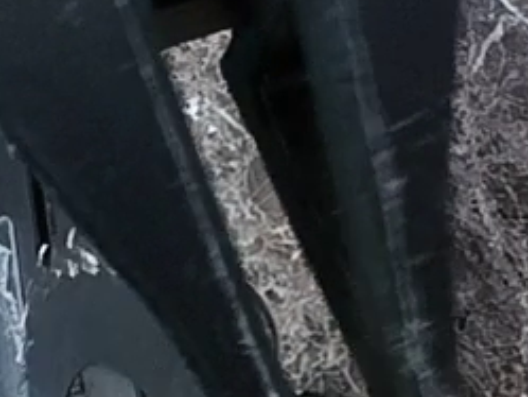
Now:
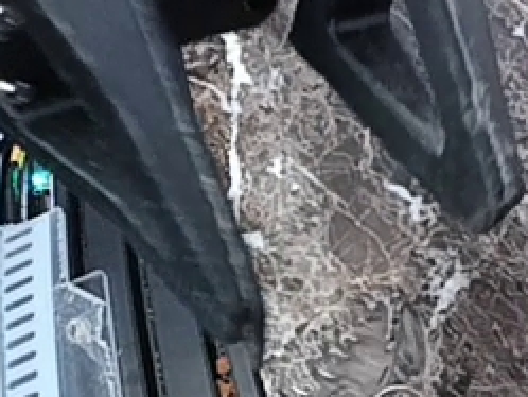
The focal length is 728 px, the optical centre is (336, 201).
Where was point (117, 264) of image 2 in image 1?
[24, 210]
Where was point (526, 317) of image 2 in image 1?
[457, 272]
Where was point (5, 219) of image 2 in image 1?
out of view
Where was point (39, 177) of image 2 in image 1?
out of view
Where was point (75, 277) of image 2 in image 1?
out of view
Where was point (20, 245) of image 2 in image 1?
out of view
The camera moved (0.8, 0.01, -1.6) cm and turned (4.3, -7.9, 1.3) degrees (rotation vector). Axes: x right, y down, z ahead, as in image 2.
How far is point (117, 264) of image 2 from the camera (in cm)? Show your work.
Match in image 1: (24, 210)
Lens distortion: too large to triangulate
Depth ≈ 32.9 cm
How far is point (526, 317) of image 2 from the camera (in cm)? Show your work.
Match in image 1: (457, 272)
Lens distortion: too large to triangulate
Depth ≈ 26.7 cm
